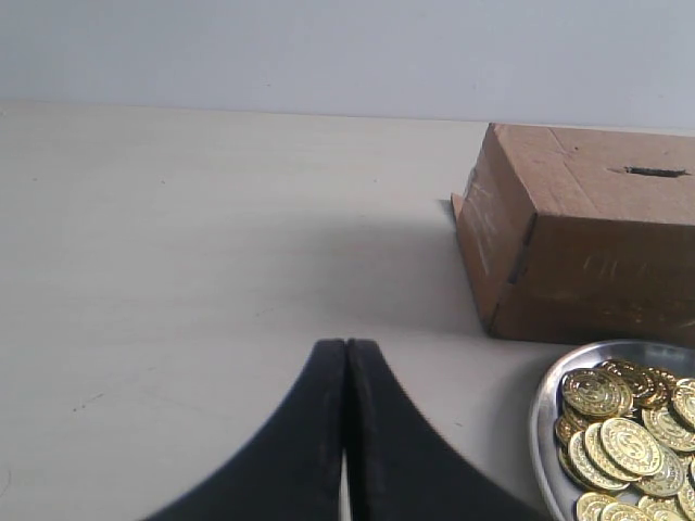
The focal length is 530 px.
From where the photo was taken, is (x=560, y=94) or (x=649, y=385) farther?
(x=560, y=94)

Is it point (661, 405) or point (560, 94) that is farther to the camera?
point (560, 94)

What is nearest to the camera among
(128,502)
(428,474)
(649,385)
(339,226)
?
(428,474)

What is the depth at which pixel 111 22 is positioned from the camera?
1.917ft

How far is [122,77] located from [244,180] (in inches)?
9.00

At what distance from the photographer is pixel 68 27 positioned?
0.58 m

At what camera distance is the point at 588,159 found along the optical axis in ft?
1.24

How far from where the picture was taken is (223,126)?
61.8cm

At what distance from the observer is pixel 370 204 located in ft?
1.64

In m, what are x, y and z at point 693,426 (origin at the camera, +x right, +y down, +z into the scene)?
(0.202, 0.110, 0.313)

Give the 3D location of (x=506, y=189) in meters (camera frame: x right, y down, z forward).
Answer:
(0.108, -0.032, 0.360)

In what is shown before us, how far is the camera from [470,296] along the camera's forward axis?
0.40 m

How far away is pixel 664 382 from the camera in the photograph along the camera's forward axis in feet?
1.11

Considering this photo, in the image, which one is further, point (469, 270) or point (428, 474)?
point (469, 270)

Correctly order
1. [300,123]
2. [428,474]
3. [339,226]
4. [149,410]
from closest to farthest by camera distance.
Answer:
[428,474], [149,410], [339,226], [300,123]

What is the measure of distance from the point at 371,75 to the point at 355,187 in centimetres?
19.0

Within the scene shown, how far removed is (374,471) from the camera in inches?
2.73

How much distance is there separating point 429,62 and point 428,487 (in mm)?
630

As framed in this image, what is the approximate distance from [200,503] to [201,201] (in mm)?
442

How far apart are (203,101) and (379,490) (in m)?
0.64

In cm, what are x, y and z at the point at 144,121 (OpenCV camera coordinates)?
(-22.9, -13.2, 61.3)

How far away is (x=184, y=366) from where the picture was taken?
1.083 feet

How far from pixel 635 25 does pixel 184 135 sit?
0.54 meters
